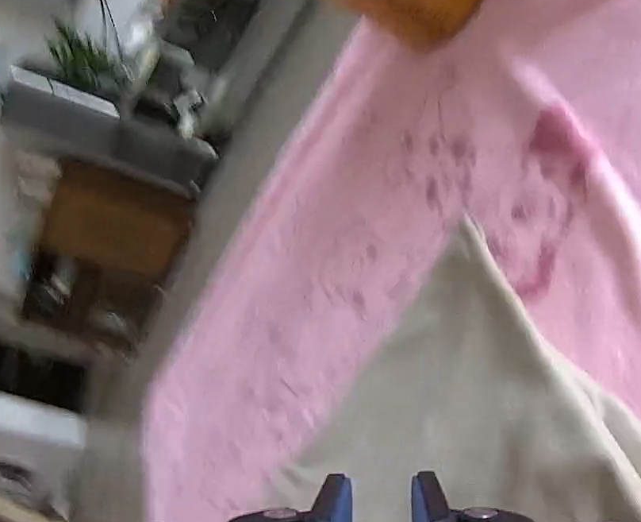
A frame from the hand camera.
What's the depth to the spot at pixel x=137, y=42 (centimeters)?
220.5 centimeters
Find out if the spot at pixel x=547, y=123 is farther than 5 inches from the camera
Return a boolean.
True
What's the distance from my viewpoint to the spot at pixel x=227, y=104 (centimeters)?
241.8 centimeters
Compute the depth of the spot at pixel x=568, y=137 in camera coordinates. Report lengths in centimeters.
26.8 centimeters
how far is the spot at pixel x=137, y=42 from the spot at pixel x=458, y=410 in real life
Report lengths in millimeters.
2310 millimeters
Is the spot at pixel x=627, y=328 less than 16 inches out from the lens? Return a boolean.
True
